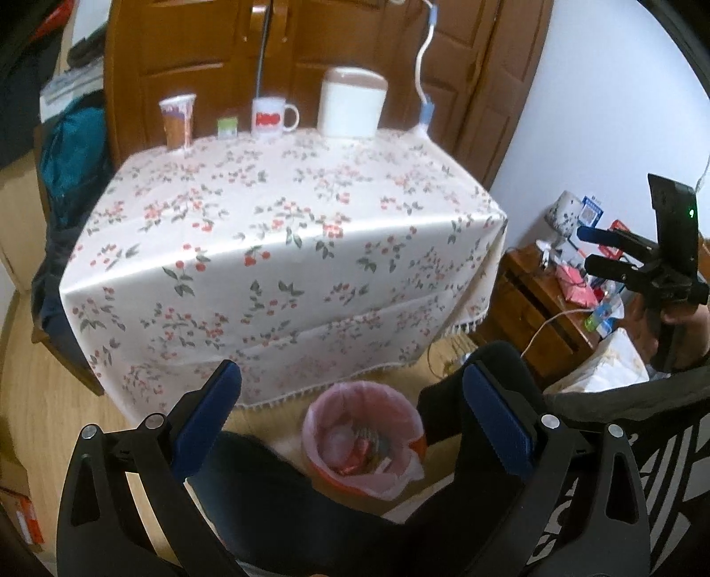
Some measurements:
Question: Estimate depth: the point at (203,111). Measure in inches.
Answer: 20.4

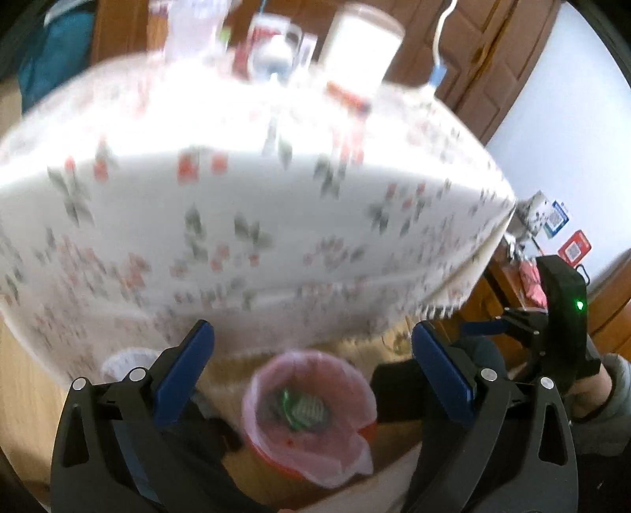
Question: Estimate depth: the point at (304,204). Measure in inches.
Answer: 7.4

